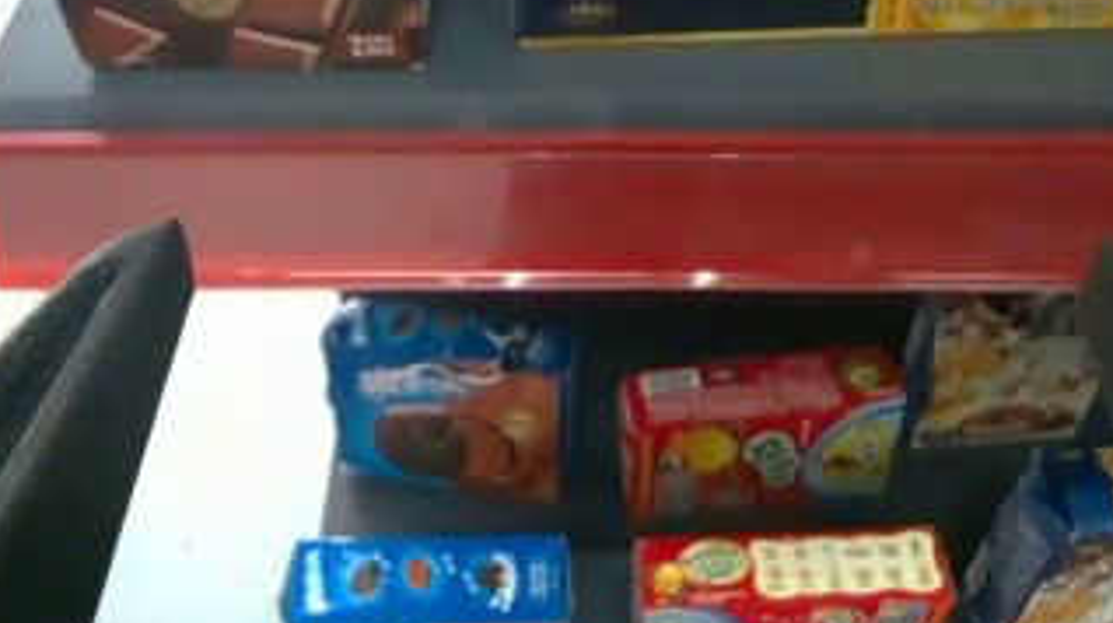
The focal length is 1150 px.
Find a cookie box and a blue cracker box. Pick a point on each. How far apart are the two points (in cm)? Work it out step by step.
Cookie box: at (810, 603), depth ≈ 53.1 cm
Blue cracker box: at (428, 621), depth ≈ 52.6 cm
Offset across the image ≈ 17.6 cm
Depth offset = 53.1 - 52.6 = 0.5 cm
Total distance = sqrt(offset across the image^2 + depth offset^2) = sqrt(17.6^2 + 0.5^2) = 17.6 cm
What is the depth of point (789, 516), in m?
0.649
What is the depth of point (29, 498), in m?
0.092
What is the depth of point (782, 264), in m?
0.292
